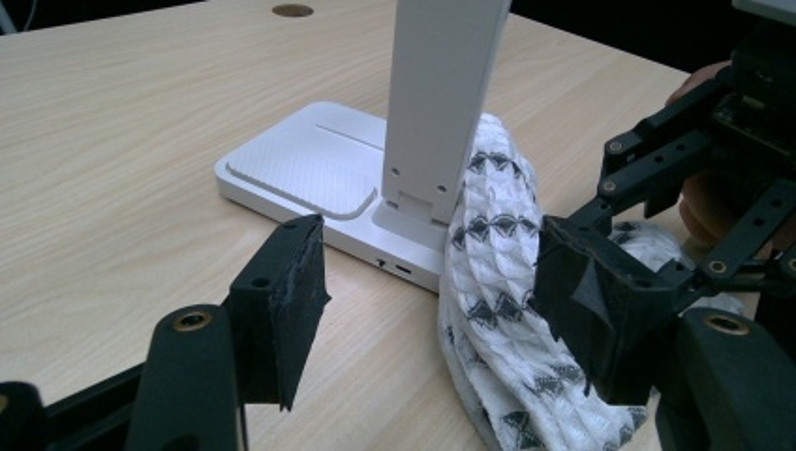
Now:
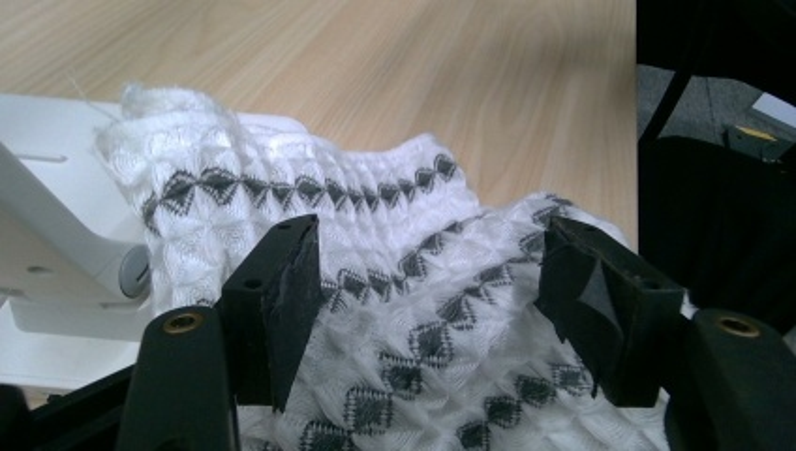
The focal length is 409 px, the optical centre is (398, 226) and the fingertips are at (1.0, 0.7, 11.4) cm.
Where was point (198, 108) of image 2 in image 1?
[494, 123]
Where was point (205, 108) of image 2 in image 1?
[498, 124]
